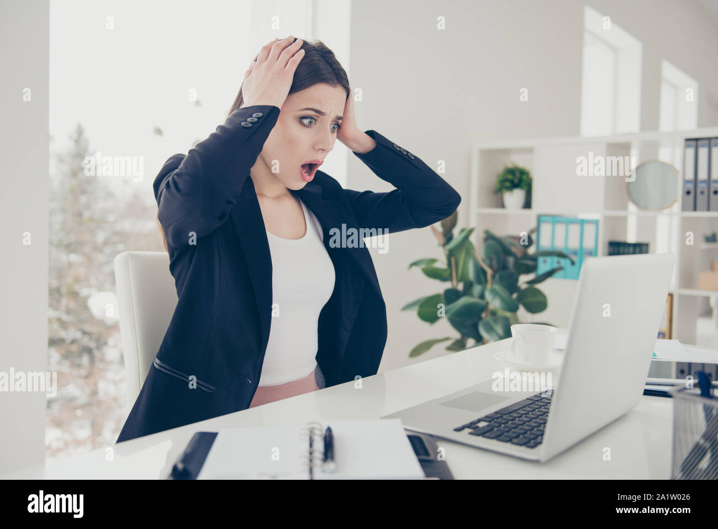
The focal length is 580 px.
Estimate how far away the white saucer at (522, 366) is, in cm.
113.7
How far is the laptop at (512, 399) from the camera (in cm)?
76.0
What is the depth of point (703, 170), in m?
2.611
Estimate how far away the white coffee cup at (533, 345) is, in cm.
112.3
